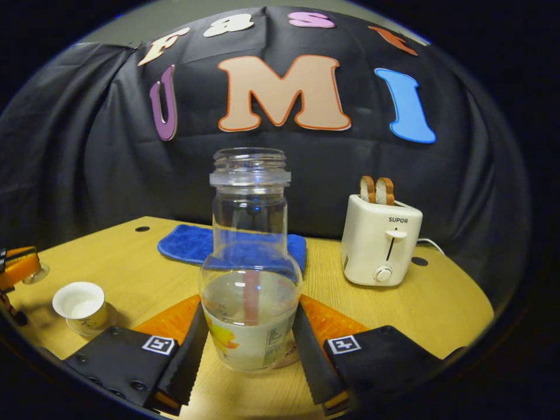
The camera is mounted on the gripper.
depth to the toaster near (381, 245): 10.3in
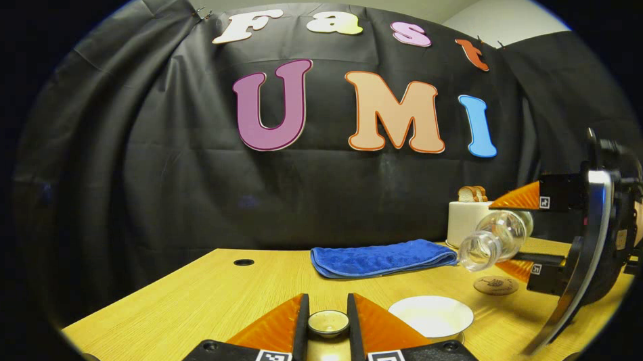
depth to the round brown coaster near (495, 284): 9.3in
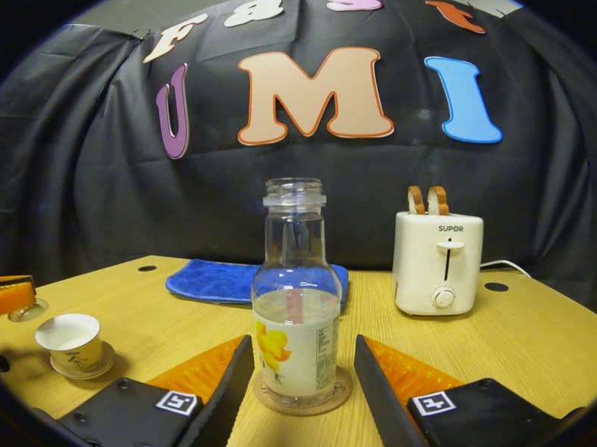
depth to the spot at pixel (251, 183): 22.8in
